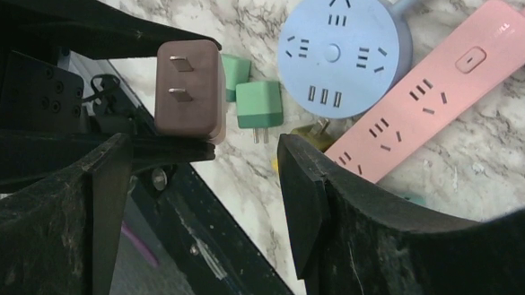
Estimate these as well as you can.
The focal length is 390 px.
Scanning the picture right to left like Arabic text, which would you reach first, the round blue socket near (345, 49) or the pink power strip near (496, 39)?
The pink power strip
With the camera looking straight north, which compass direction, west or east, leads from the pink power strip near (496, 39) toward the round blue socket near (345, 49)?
West
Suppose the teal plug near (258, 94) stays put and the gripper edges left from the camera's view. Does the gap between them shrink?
No
